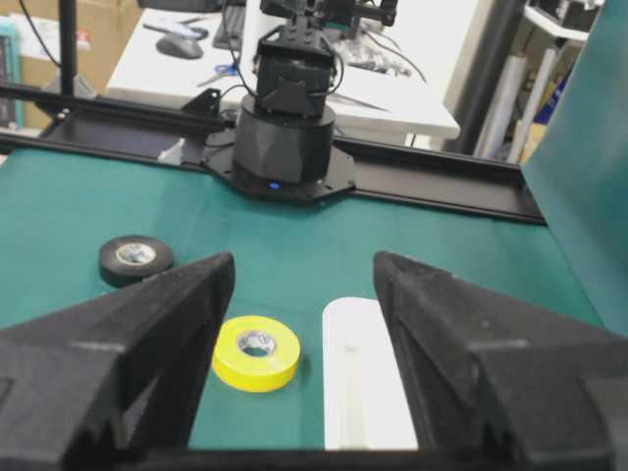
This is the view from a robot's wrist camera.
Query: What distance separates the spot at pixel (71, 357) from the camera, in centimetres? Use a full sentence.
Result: The camera is separated from the spot at pixel (71, 357) by 8.5 centimetres.
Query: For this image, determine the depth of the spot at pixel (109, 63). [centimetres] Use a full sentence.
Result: Measured from the camera, the spot at pixel (109, 63) is 234.1 centimetres away.
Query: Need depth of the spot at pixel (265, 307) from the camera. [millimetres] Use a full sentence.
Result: The spot at pixel (265, 307) lies at roughly 606 millimetres from the camera.
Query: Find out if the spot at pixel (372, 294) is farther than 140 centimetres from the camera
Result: no
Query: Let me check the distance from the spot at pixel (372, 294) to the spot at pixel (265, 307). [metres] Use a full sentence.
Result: The 3D distance between the spot at pixel (372, 294) and the spot at pixel (265, 307) comes to 0.119 metres.
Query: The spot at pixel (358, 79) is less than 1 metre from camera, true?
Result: no
